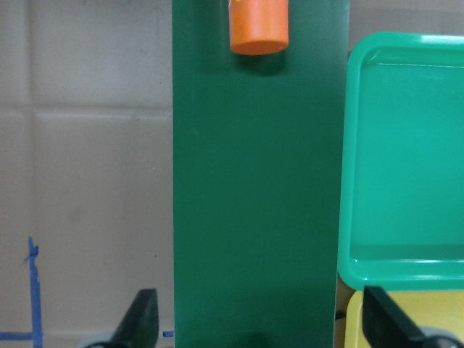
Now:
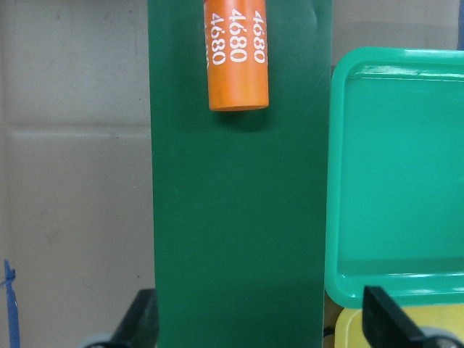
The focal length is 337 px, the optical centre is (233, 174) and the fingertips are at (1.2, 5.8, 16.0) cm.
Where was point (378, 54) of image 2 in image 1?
[395, 39]
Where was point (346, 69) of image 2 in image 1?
[362, 53]
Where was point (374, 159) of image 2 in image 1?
[387, 144]
